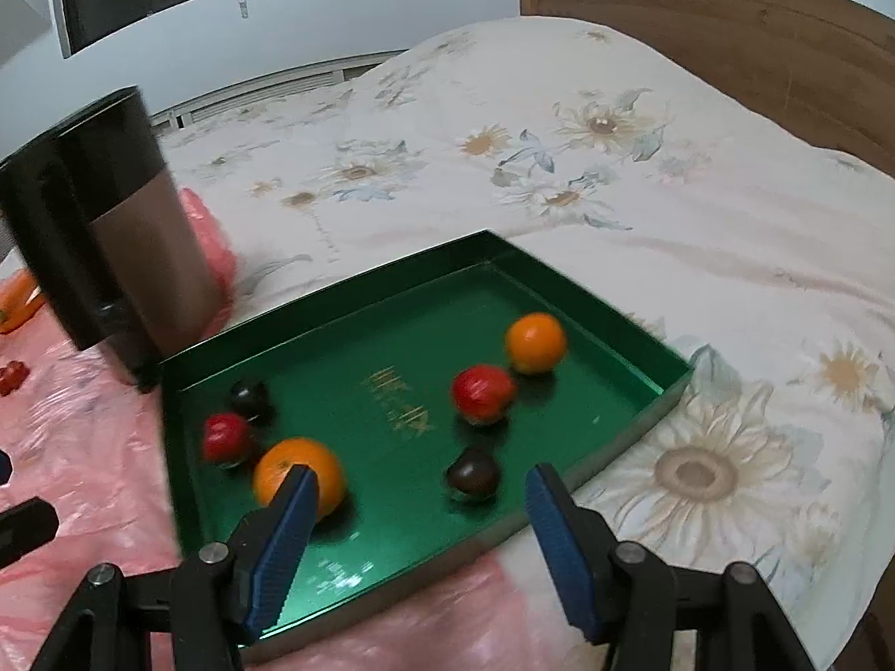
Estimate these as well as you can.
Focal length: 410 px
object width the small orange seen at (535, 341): 1.5 in
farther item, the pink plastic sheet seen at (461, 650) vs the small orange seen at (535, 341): the small orange
